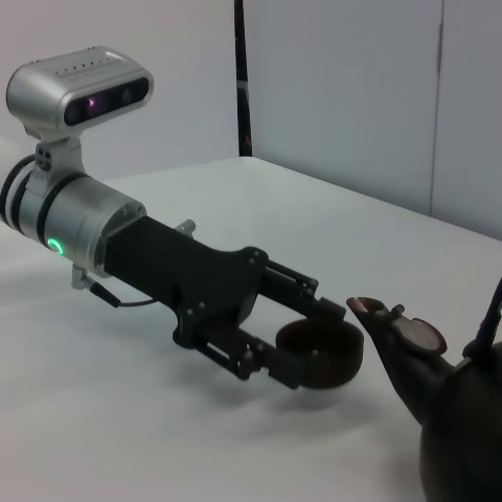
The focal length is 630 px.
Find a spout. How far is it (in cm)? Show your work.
Pixel: (411, 345)
Endpoints: (383, 362), (437, 331)
Span in the image = √((437 - 383)² + (362 - 331)²) = 62 px
Real span ≈ 2.9 cm
Distance = focal length × real span / span in the image = 630 × 2.9 / 62 = 29.5 cm
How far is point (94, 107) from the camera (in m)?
0.37
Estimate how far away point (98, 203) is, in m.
0.40
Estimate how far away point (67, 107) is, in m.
0.36
